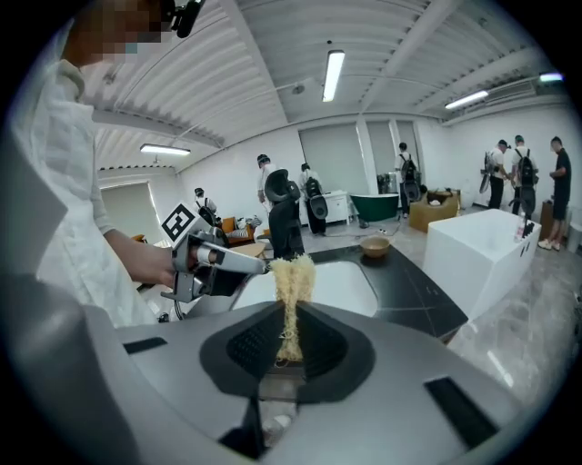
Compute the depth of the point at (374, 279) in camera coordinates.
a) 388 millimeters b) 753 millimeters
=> a
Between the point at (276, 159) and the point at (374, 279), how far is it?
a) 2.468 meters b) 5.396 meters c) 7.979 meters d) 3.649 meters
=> d
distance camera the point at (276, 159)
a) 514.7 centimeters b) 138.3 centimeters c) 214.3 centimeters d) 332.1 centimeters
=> d
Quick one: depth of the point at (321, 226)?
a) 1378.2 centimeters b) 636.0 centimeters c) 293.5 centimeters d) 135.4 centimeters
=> c
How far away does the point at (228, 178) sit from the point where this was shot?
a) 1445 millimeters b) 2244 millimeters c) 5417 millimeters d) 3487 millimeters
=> d
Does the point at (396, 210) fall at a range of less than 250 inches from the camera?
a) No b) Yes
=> b
